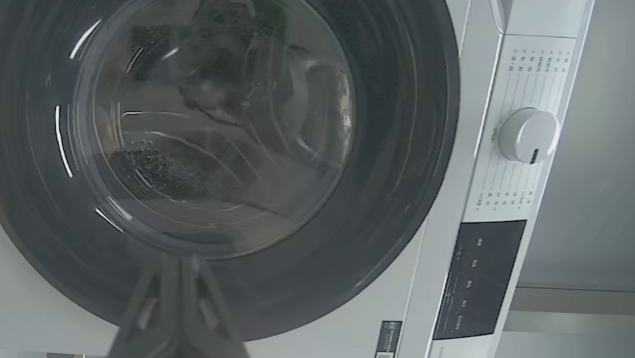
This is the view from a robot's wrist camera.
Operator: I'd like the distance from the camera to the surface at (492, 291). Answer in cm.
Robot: 59.3
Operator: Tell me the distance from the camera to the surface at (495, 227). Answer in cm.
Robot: 56.3
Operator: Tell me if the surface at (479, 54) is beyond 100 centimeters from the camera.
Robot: No.
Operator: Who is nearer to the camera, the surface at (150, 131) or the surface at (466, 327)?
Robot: surface at (150, 131)
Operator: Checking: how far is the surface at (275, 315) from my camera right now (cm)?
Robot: 52.8
